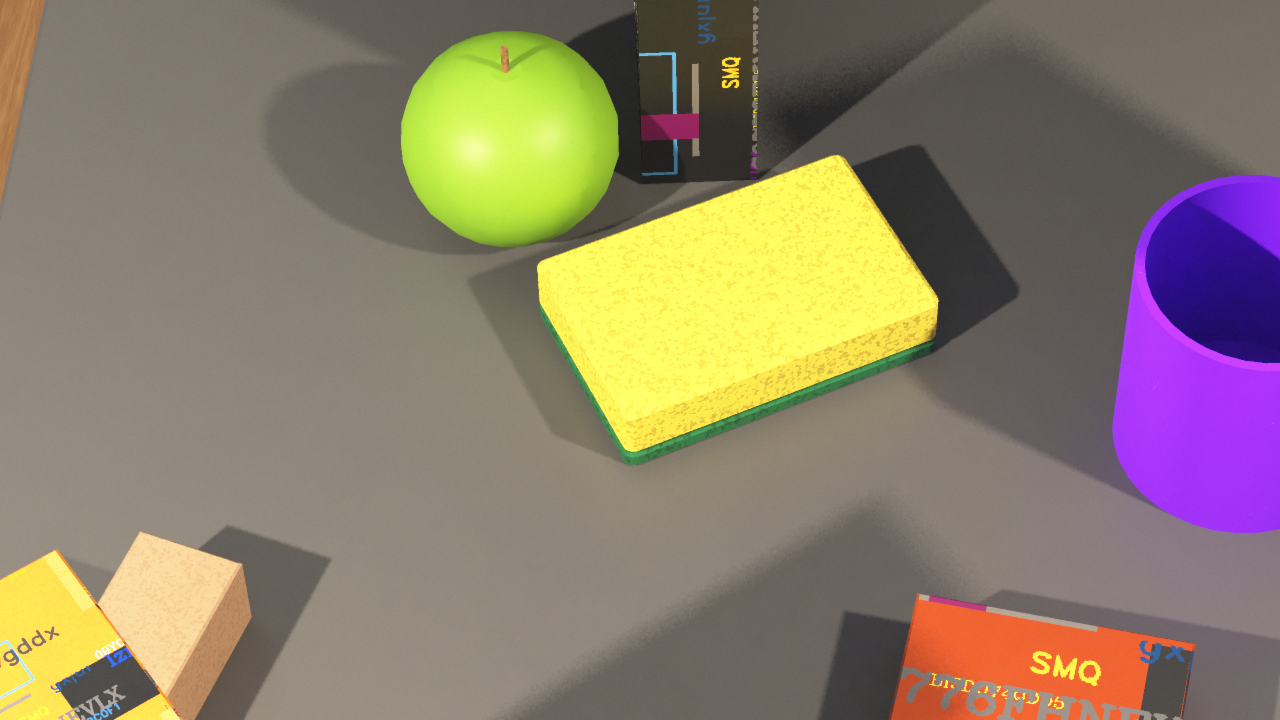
### What is the distance between the camera and the spot at pixel (714, 84)? Measure in inches. Round it. Leave out the unit.
47

### Depth reading at the spot at pixel (1224, 486)? Measure in inches. Round it. Leave out the unit.
44

### Need depth of the sponge @ (736, 308) from the camera. Measure in inches. Round it. Leave out the unit.
46

### Could you work out the distance between the spot at pixel (519, 612) and the sponge @ (736, 308)? Measure in inches. Round it. Leave out the unit.
5

